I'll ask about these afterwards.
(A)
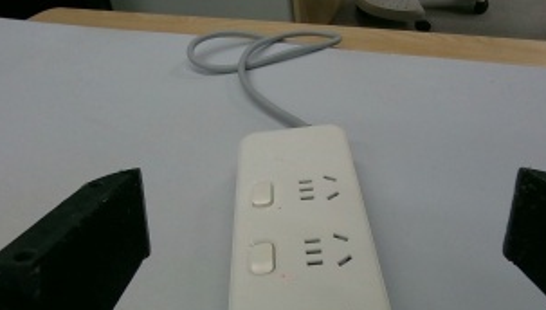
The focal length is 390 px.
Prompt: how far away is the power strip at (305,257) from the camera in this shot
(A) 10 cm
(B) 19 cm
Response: B

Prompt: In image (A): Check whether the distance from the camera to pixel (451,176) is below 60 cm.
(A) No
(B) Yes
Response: B

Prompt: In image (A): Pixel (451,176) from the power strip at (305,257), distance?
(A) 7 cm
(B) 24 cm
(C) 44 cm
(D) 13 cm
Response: D

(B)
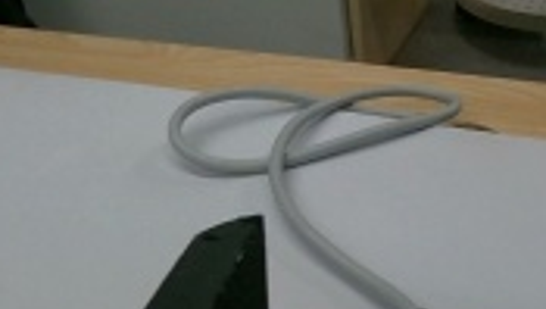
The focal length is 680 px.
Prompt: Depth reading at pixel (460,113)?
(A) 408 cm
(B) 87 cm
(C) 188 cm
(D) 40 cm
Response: D

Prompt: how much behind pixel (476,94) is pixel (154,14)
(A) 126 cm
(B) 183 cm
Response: A

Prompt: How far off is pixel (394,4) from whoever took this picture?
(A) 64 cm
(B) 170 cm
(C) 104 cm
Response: B

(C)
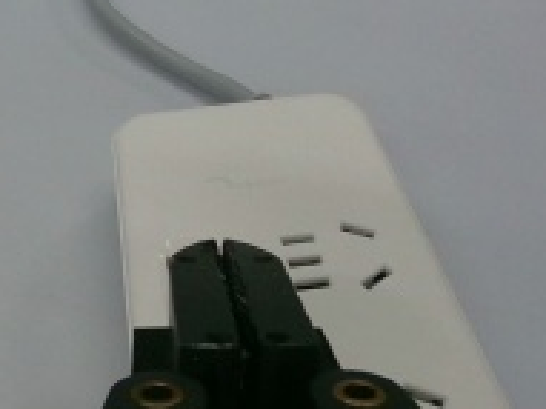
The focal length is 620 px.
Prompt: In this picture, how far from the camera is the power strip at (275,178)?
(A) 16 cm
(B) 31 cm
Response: A

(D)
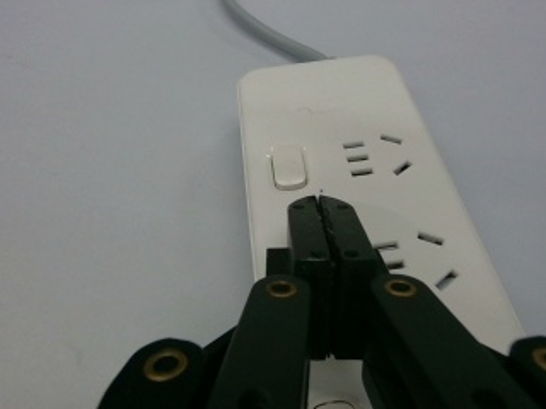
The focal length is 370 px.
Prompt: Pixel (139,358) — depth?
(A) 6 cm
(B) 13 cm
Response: A

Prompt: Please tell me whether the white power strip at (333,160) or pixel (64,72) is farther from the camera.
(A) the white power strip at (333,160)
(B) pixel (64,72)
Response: B

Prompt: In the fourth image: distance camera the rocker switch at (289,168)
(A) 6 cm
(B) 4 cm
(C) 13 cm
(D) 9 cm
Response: C

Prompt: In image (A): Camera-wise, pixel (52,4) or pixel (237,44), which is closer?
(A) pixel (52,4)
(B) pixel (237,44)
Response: B

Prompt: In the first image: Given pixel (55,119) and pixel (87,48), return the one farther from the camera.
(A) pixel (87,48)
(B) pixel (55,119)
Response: A

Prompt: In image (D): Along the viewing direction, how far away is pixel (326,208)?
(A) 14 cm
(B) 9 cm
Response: B

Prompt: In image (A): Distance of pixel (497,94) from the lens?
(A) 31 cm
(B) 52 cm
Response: A

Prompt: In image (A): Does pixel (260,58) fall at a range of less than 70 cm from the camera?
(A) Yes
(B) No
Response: A

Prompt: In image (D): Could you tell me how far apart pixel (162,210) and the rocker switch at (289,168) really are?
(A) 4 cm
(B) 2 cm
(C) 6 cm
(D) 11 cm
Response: C

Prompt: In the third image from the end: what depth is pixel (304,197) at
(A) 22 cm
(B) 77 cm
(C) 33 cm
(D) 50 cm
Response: C

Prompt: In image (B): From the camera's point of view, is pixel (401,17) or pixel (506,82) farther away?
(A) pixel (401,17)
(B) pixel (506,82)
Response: A

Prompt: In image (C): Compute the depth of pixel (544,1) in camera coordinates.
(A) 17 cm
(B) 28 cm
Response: B

